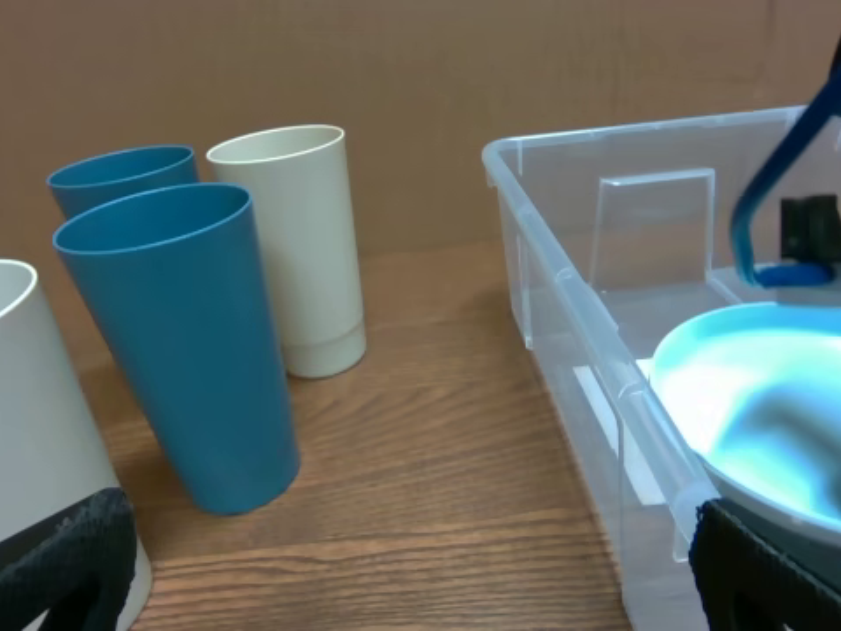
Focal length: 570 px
Hooking the container at 617,193 and towing it rightward across the picture would take it which way, toward the centre or away from the centre?
Answer:
away from the centre
If the blue cup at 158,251 were pushed to the right in the image, would it end up nearer the photo's centre?
Answer:
yes
